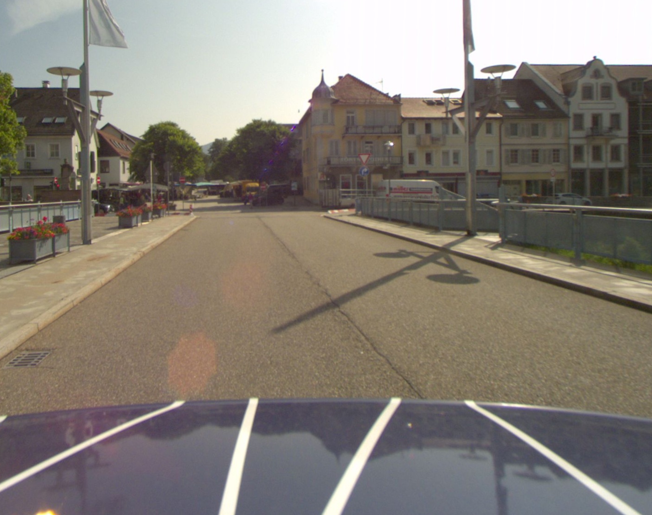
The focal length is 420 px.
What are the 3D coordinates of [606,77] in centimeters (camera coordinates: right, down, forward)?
(2993, -1989, 4914)

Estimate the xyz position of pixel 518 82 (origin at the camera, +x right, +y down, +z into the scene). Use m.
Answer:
(22.19, -20.86, 51.62)

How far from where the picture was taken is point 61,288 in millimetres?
6510

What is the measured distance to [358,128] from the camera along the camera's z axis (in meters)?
42.2

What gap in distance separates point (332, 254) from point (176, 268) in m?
3.89

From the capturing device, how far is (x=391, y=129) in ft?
142

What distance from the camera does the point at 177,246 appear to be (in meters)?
12.1

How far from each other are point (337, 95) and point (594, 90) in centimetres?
2832

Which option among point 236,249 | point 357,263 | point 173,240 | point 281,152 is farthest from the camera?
point 281,152

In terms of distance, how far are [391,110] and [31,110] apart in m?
37.2

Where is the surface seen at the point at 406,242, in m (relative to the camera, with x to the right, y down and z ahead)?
(2.14, -0.48, 12.58)

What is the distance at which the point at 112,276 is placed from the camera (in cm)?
752

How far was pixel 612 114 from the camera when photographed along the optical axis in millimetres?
50000

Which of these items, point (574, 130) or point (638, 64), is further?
point (638, 64)

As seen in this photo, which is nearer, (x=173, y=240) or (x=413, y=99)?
(x=173, y=240)

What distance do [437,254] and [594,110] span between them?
4933 cm

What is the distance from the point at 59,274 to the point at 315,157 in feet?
125

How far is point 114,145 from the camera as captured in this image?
49938mm

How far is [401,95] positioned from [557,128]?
17.7m

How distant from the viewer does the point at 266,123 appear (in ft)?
156

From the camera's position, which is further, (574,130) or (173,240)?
(574,130)

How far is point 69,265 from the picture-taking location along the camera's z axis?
8.47m

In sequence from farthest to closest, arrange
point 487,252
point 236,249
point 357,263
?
point 236,249 → point 487,252 → point 357,263
